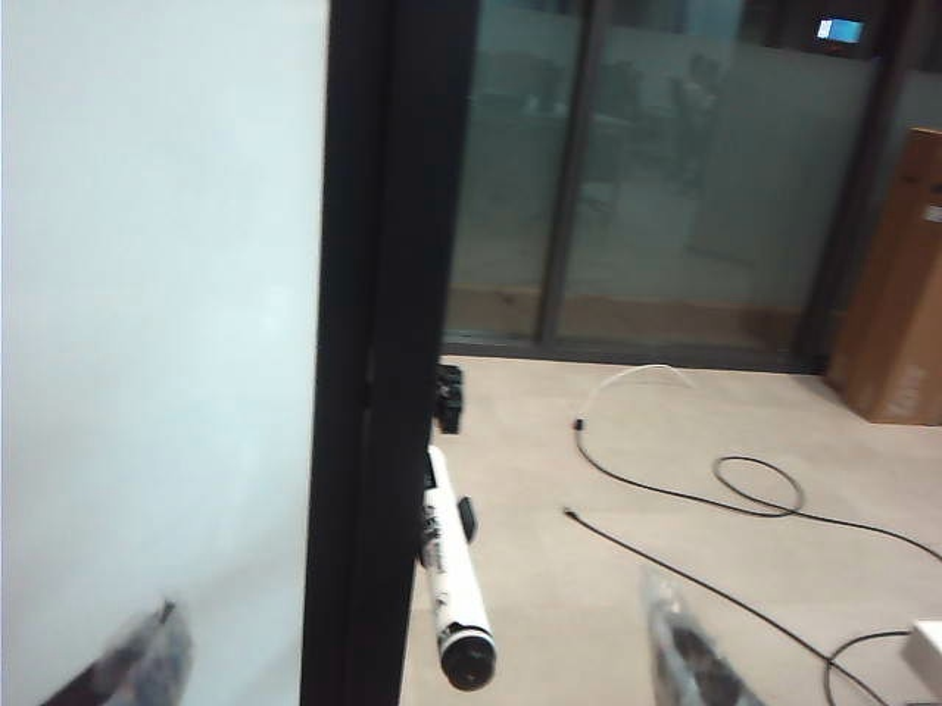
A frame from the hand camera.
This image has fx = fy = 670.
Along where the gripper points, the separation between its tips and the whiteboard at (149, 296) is 10.5 cm.
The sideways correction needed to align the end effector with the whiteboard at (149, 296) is 8.6 cm left.
